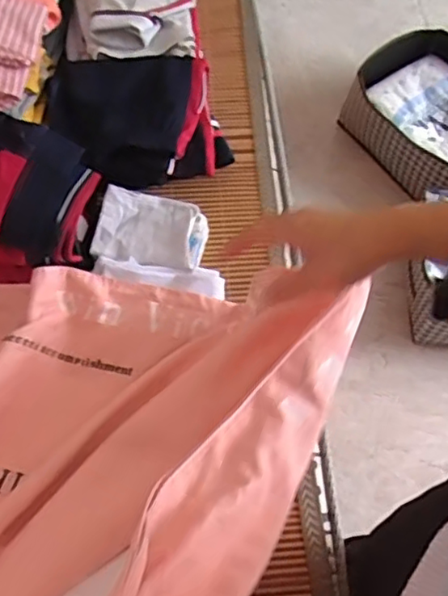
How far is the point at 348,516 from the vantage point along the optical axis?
3.949 ft

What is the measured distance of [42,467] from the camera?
2.547 ft

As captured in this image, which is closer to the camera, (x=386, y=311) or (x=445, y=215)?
(x=445, y=215)

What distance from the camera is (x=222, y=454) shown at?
521 mm

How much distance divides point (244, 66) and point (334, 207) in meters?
0.62

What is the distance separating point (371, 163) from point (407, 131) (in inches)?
5.00

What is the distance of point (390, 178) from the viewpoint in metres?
1.61

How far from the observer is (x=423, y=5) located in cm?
201.2

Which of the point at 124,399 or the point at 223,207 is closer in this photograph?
the point at 124,399

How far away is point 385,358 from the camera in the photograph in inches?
54.09

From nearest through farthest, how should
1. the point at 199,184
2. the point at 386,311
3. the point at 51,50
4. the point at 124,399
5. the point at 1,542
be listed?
the point at 1,542
the point at 124,399
the point at 199,184
the point at 51,50
the point at 386,311

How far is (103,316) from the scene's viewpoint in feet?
2.70

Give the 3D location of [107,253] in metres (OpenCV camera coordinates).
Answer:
(-0.159, -0.061, 0.869)

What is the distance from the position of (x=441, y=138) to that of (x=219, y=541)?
1335 millimetres

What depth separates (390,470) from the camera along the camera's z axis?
1.28 meters

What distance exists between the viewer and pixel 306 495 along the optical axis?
0.76m

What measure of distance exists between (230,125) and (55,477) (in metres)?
0.59

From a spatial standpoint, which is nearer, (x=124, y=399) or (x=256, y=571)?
(x=256, y=571)

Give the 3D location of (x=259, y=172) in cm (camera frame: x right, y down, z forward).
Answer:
(5.7, -19.9, 98.8)

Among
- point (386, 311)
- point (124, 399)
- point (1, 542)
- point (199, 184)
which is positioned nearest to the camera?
point (1, 542)

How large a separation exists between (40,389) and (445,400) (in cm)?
90.1

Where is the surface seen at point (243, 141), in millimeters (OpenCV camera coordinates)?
(32, -252, 1002)

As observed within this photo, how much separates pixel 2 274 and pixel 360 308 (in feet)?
1.59
